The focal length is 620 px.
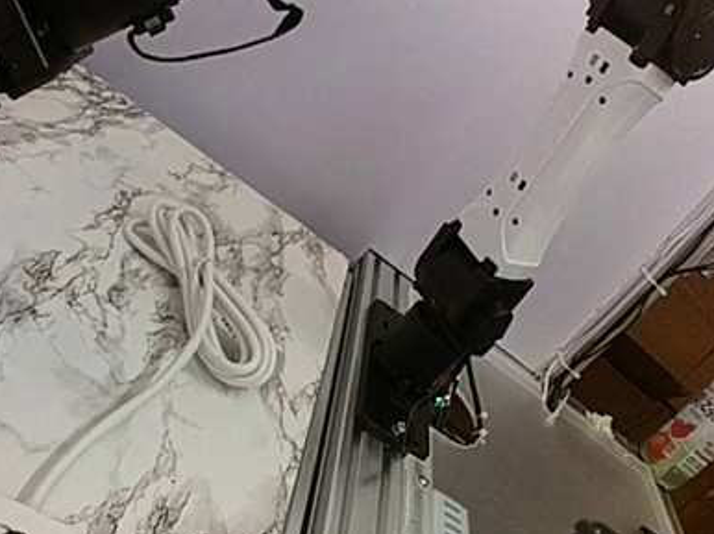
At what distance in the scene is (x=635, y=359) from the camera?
2.072 m

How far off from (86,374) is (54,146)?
0.793 feet

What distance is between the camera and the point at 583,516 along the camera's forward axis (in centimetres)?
59.0

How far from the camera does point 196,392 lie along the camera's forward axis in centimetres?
38.1

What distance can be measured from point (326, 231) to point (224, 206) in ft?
0.539

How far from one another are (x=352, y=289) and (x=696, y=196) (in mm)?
437

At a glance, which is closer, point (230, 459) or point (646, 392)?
point (230, 459)

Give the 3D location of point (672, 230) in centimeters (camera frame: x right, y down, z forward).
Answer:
(39.1, -4.3, 70.8)

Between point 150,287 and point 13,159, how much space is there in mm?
151

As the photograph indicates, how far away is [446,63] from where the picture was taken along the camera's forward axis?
648 millimetres

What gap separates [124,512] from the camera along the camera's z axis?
28.0 cm

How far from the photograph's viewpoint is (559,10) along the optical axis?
0.616 m

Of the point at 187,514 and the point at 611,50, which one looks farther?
the point at 611,50

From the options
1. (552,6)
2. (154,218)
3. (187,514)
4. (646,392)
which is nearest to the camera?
(187,514)

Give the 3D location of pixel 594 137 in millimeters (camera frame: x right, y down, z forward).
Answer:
(164, -87, 404)

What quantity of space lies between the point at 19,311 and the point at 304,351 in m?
0.234

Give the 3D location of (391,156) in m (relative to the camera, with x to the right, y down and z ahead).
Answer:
(0.039, -0.124, 0.694)

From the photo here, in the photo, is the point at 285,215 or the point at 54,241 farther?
the point at 285,215

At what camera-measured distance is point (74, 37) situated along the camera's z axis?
0.690 feet

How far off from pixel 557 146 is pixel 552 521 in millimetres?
348

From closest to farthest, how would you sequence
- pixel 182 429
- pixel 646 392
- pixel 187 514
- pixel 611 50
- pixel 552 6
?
1. pixel 187 514
2. pixel 182 429
3. pixel 611 50
4. pixel 552 6
5. pixel 646 392

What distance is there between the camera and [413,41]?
0.641 m

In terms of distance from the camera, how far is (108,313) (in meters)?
0.381
